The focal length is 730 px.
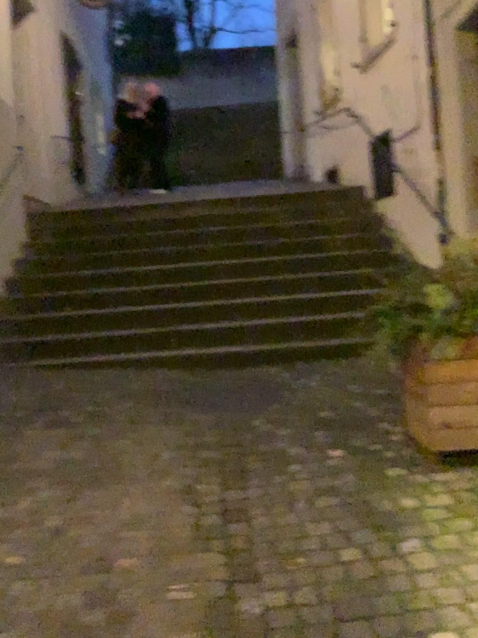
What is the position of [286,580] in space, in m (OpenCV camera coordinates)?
(0.16, 0.87, 2.50)

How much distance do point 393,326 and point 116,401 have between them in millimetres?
1997

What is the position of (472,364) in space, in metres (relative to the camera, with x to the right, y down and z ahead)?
(0.97, 0.19, 3.11)

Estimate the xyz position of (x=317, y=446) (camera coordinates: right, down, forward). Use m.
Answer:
(0.39, 0.63, 3.68)

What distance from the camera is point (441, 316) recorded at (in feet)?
10.5

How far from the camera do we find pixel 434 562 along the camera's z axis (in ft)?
8.12

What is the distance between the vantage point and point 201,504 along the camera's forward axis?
123 inches

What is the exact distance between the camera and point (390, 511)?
287 centimetres

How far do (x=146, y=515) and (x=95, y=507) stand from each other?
0.24 m

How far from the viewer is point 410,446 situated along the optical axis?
3458 mm

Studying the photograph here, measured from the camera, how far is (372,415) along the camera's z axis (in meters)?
4.04

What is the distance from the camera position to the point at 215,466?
11.6ft

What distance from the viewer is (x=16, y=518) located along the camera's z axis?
3056 mm

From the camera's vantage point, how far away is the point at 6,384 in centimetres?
488
